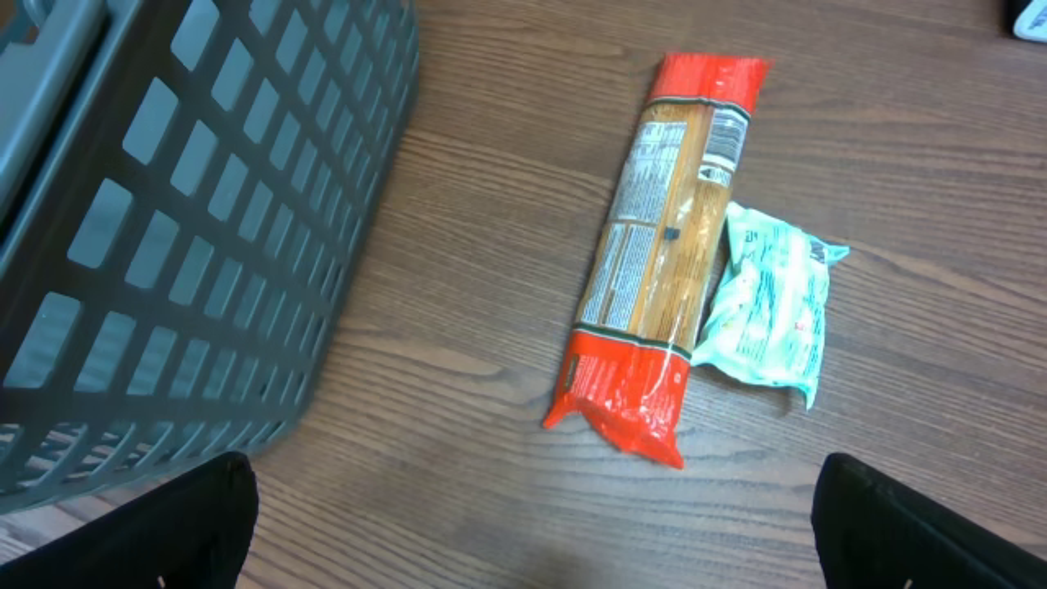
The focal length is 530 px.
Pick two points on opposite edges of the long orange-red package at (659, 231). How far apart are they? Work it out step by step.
Actual span: about 28.3 cm
Opposite edges: (614, 443), (698, 55)
Span in the image = sqrt((698 - 614)^2 + (443 - 55)^2) = 397 px
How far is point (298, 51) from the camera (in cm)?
23.4
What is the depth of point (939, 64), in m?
0.42
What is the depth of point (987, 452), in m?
0.34
